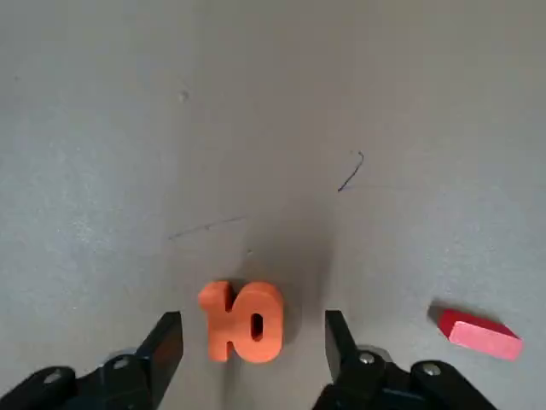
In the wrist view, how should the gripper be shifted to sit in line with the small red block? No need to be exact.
right 103 mm and down 3 mm
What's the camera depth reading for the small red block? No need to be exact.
~148 mm
